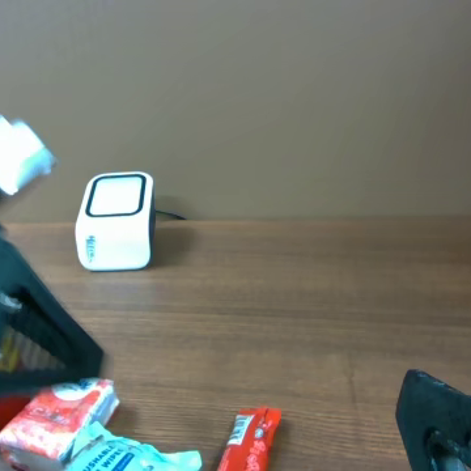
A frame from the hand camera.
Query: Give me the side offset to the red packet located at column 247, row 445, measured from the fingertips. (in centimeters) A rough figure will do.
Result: Roughly 3 cm right for the red packet located at column 247, row 445.
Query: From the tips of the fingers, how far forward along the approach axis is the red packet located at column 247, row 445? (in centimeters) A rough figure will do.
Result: Estimated 12 cm.
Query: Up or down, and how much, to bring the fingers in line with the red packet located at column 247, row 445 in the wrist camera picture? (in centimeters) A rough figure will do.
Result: Jog 17 cm down.
